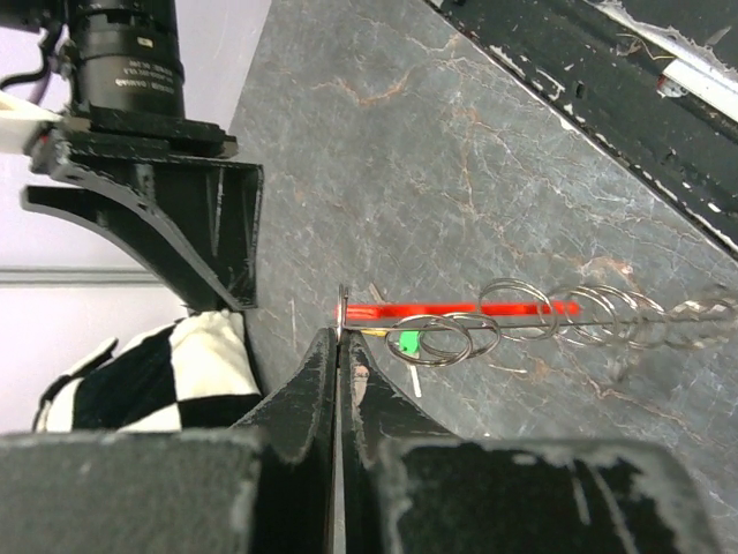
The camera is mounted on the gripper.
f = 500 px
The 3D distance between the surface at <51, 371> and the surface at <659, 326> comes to 86.2cm.
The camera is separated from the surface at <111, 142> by 21.7cm.
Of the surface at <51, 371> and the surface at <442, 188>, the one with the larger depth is the surface at <51, 371>.
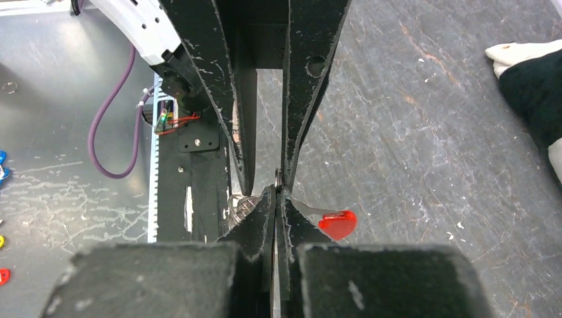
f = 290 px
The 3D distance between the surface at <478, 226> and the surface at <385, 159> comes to 17.3cm.
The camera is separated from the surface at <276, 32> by 13.8cm.
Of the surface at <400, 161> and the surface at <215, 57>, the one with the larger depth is the surface at <400, 161>.
